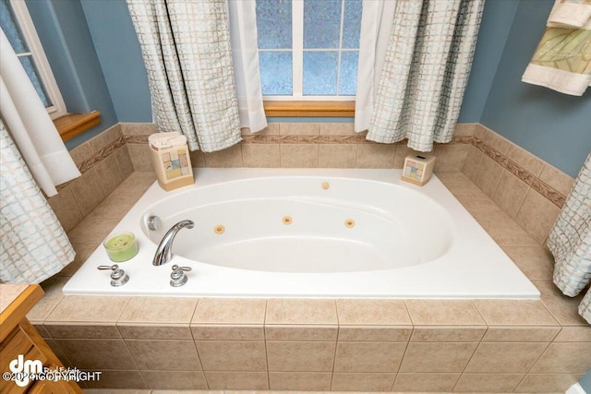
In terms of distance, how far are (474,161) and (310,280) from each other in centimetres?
134

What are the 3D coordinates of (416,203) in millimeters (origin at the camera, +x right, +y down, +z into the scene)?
(695, 37, 1655)

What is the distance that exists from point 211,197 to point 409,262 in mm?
1190

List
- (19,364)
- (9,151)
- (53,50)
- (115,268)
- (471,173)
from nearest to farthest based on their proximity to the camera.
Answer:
1. (19,364)
2. (9,151)
3. (115,268)
4. (53,50)
5. (471,173)

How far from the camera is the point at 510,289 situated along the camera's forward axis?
3.41 feet

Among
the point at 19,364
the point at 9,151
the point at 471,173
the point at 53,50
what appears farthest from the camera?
the point at 471,173

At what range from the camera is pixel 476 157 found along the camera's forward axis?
5.65 ft

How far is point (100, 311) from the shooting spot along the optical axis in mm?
971

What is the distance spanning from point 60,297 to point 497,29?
7.54ft

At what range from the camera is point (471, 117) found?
1.72m

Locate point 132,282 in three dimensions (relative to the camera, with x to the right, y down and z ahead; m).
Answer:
(-0.60, 0.32, 1.05)

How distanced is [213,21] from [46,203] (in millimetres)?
1009

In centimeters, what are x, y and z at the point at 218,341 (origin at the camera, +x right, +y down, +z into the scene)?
(-26, 49, 98)

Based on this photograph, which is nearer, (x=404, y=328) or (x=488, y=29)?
(x=404, y=328)

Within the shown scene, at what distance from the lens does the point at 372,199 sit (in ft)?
5.87

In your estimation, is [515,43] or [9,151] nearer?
[9,151]

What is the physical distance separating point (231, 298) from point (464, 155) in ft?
5.39

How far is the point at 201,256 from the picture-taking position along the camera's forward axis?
5.59ft

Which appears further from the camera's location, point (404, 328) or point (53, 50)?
point (53, 50)

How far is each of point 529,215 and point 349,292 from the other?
39.1 inches

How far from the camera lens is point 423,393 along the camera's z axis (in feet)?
3.85

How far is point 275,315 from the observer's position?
965 millimetres

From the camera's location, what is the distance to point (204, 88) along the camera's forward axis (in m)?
1.42
